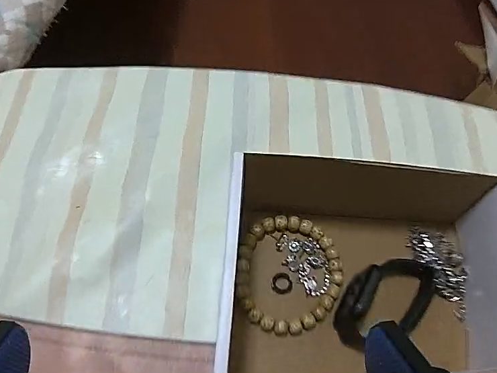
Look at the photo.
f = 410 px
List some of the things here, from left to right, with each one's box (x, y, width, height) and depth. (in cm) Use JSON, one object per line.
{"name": "beige bead bracelet", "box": [236, 215, 108, 121], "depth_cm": 27.1}
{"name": "black ring", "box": [333, 258, 102, 93], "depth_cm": 22.2}
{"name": "silver chain jewelry", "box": [408, 226, 59, 95], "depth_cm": 25.9}

